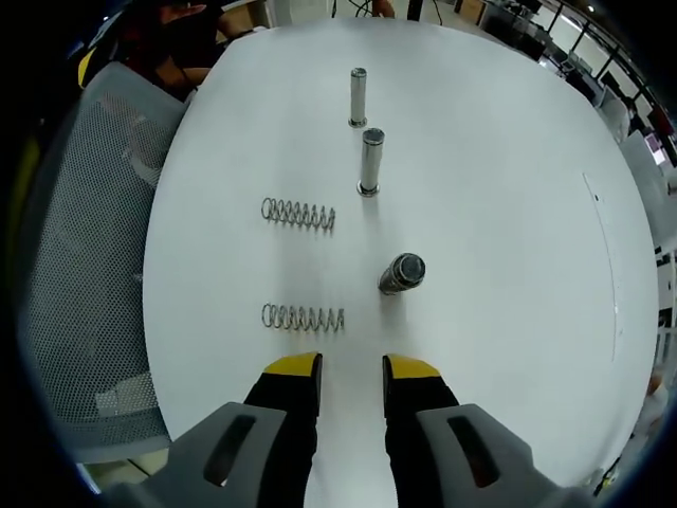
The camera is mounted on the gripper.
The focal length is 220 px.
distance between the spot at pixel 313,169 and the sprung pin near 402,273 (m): 0.119
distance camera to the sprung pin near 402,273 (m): 0.090
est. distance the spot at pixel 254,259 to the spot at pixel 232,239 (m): 0.027
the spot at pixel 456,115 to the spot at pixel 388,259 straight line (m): 0.180
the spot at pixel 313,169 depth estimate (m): 0.167
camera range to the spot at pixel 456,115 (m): 0.183
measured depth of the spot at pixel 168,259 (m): 0.154
